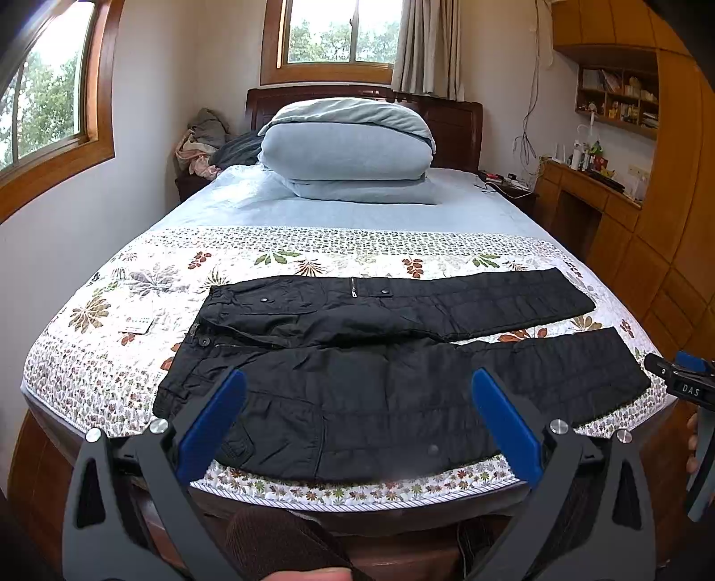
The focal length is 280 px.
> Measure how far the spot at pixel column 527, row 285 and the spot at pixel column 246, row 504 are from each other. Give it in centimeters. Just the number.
74.6
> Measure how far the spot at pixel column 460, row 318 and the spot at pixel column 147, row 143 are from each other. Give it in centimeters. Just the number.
200.0
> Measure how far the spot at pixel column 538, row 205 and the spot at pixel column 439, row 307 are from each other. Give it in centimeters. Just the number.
227.4
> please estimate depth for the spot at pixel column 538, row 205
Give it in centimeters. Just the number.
205.7
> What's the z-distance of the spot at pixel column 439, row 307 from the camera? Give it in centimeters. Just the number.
55.7
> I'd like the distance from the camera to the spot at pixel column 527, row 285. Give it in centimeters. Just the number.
62.5
